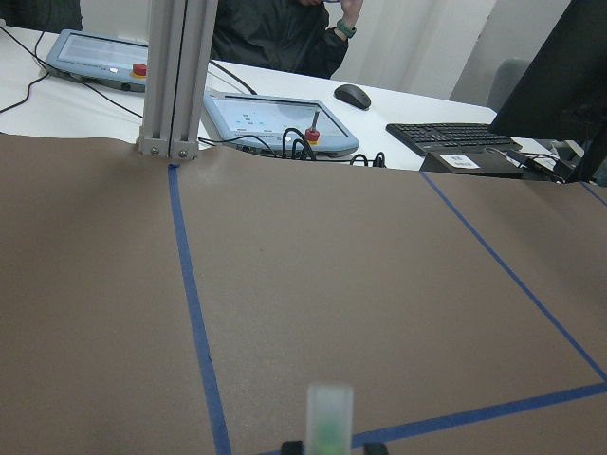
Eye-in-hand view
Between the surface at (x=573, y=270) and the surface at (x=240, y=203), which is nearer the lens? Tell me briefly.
Looks like the surface at (x=240, y=203).

